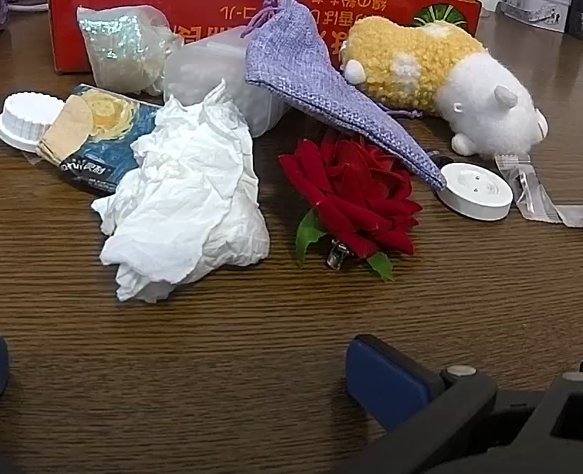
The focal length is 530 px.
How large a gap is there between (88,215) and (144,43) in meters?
0.124

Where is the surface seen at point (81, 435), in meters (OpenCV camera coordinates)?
(-0.055, 0.055, 0.129)

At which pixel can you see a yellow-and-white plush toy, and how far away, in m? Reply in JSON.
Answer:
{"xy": [444, 75], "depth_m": 0.307}

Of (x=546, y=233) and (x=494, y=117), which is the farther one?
(x=494, y=117)

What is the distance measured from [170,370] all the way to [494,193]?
179mm

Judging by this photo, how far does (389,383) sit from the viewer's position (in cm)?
12.2

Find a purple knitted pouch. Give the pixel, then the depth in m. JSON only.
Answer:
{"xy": [309, 89], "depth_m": 0.200}

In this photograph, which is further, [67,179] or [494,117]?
[494,117]

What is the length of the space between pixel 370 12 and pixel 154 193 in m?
0.255

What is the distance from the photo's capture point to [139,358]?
0.505 ft

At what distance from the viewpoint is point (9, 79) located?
323mm

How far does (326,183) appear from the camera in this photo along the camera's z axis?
198mm

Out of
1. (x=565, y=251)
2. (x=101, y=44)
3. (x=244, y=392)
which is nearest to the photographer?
(x=244, y=392)

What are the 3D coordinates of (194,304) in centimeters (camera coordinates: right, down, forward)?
(-3.3, 2.3, 17.7)

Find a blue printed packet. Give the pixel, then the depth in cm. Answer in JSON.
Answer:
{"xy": [97, 139], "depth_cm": 22.4}

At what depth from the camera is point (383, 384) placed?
125 mm

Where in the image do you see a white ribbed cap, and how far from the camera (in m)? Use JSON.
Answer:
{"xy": [26, 117], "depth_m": 0.225}

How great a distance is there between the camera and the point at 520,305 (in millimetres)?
199

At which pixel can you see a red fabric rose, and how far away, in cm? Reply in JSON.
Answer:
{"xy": [352, 195], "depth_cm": 19.6}

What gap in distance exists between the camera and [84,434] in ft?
0.424

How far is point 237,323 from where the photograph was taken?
173mm

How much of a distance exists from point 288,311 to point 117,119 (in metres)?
0.123

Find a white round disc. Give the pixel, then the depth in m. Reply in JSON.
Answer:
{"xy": [476, 190], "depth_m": 0.250}
